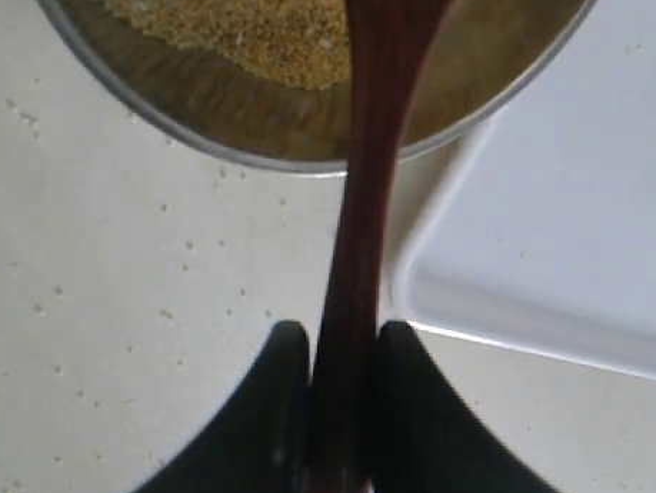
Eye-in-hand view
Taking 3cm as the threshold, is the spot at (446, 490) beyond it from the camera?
Yes

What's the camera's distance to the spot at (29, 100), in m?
0.186m

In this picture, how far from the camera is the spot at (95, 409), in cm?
25.0cm

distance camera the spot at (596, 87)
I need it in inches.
10.6in

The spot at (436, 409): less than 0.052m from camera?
No

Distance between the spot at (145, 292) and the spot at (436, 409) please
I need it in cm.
16.0cm

